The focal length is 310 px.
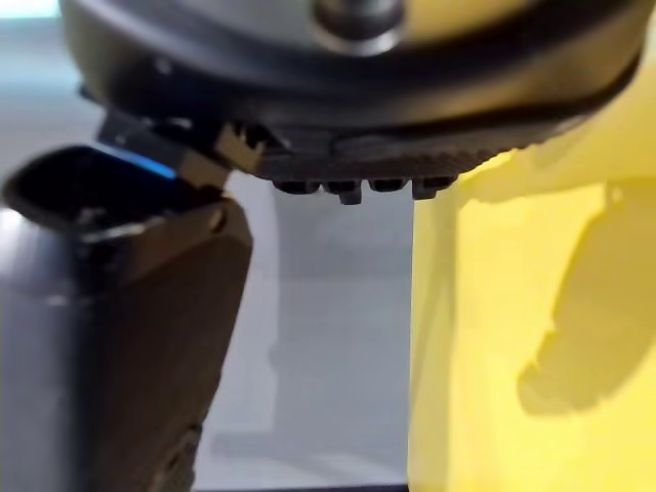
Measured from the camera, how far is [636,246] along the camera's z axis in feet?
0.335

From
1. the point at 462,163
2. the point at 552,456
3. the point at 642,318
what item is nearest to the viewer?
the point at 462,163

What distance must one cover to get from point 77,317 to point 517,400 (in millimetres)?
183

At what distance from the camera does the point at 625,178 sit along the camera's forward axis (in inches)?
4.15

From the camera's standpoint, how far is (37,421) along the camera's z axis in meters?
0.045

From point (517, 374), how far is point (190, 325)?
16.0 cm

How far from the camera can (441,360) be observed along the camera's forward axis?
22.6 centimetres

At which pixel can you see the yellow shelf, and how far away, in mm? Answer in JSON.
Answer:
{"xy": [533, 308], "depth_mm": 147}

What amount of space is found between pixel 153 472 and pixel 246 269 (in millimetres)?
47

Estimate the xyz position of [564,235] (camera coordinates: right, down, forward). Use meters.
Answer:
(0.097, -0.007, 0.131)

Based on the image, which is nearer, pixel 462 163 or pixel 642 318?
pixel 462 163

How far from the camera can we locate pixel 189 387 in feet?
0.229

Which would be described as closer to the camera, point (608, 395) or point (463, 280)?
point (608, 395)

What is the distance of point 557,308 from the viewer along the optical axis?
0.134 meters

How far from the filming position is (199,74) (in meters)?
0.046

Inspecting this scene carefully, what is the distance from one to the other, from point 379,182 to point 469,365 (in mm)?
152

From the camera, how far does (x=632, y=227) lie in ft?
0.340

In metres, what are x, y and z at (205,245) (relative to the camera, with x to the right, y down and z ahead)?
(-0.025, -0.001, 0.061)
